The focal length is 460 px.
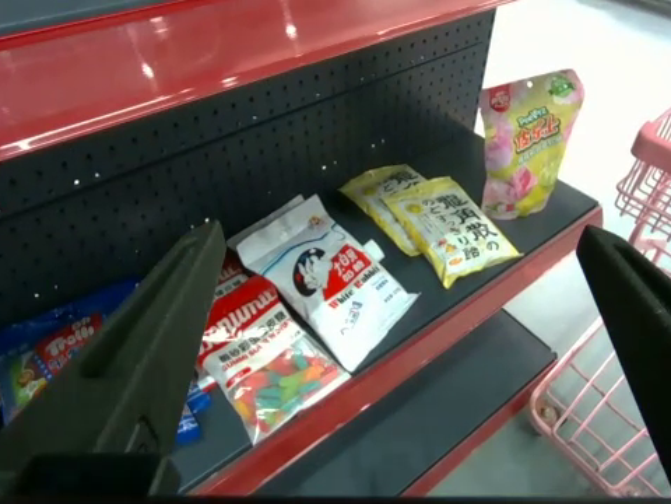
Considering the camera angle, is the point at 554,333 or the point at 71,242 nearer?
the point at 71,242

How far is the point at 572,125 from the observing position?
0.648 meters

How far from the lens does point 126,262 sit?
608mm

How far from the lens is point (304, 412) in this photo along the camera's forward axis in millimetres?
493

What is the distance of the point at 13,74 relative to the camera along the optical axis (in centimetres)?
18.2

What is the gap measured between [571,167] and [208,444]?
167.6 cm

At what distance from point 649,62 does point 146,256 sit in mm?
2753

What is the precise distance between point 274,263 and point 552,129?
1.424 ft

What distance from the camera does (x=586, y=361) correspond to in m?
0.998

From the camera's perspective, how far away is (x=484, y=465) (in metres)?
0.903

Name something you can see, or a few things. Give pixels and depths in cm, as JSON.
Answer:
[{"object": "red gummy bag", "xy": [266, 371], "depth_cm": 50.6}, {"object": "white candy bag", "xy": [329, 280], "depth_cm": 57.0}, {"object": "upright pink pouch", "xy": [529, 123], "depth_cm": 61.8}]

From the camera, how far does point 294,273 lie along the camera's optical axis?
570 millimetres

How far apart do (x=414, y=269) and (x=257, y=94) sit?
12.04 inches

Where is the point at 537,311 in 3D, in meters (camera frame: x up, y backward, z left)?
(-0.143, -1.055, -0.484)

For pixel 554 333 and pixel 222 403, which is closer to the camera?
pixel 222 403

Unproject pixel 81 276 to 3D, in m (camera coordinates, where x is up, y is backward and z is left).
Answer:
(-0.031, -0.582, 0.309)

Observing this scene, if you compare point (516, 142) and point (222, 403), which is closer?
point (222, 403)

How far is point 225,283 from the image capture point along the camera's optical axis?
58.5 cm
